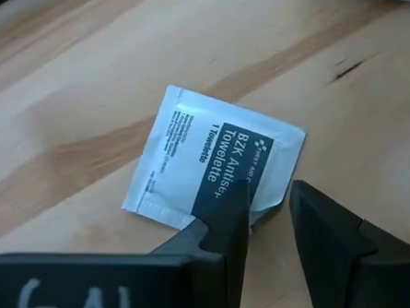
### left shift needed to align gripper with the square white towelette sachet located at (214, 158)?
yes

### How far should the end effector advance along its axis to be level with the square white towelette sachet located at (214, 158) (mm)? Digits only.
8

